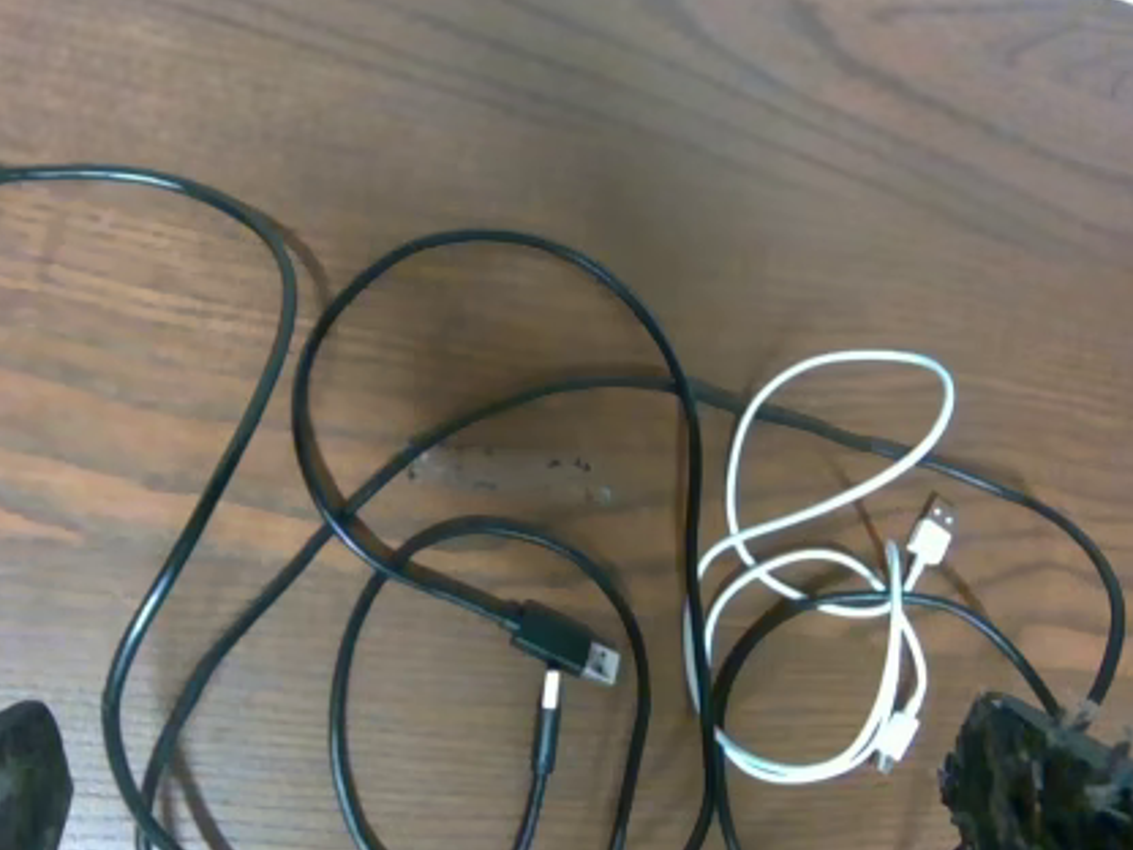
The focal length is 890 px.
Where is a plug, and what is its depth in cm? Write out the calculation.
Pixel: (551, 636)
Edges: (519, 621), (617, 670)
Size in the image = sqrt((617 - 519)^2 + (670 - 621)^2) = 110 px
Physical size: about 4.1 cm
Distance = focal length * physical size / size in the image = 890 * 4.1 / 110 = 33.2 cm
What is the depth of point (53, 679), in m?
0.275
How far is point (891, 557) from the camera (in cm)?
35.2
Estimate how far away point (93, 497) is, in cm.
28.8
